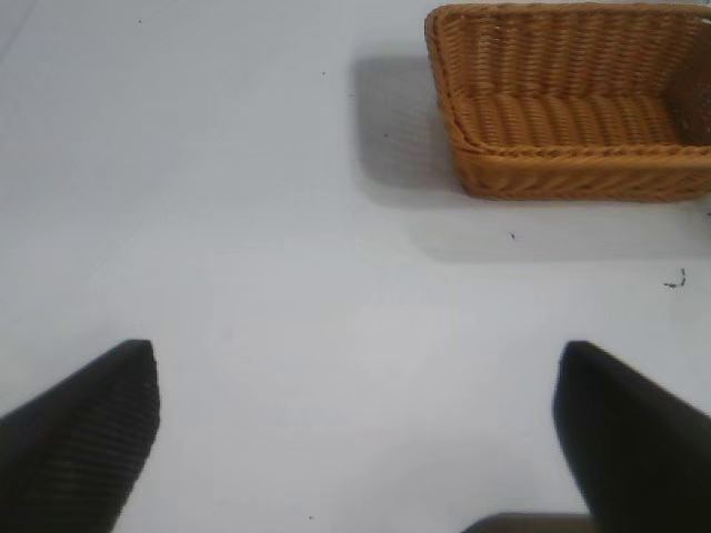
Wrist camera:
Could you estimate how far the basket at 571,106 is from the camera (cm)? Answer: 50.2 cm
From the camera's point of view, how much farther is the surface at 197,24 than the surface at 554,177 (cm)? Answer: 14.3 cm
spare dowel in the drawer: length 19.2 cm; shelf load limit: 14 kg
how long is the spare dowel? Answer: 19.2 cm
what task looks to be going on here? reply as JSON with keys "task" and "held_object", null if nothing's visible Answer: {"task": "unclear, possibly approaching or placing into an empty basket", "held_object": null}
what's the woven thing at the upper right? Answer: It's an empty wicker-style basket.
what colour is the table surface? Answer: The table surface is white to light grey.
